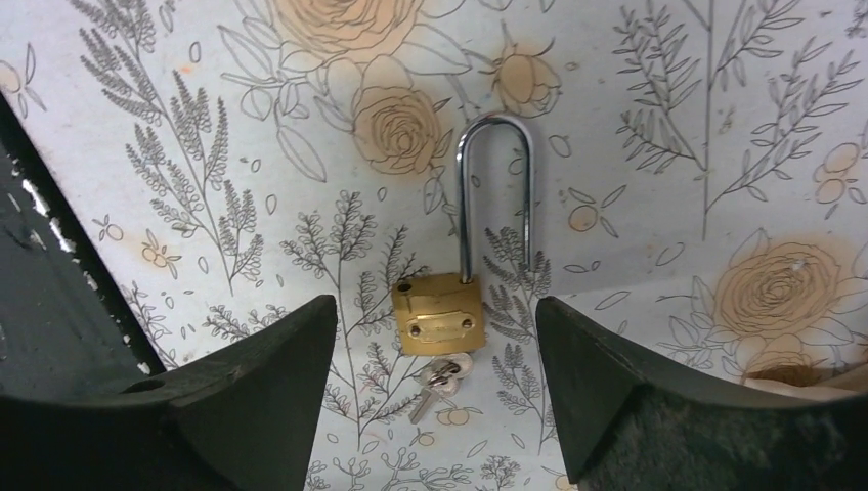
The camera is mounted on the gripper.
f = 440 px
Query: Find the depth of the brass padlock seen at (439, 312). I need it in cm. No need to be exact. Just the number.
Result: 15
